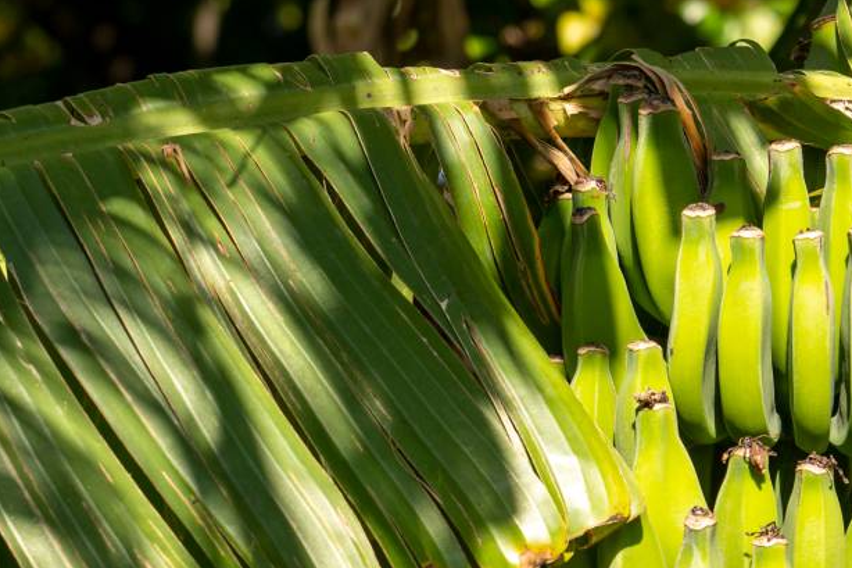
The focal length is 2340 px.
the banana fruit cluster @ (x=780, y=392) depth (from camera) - 1.4 m
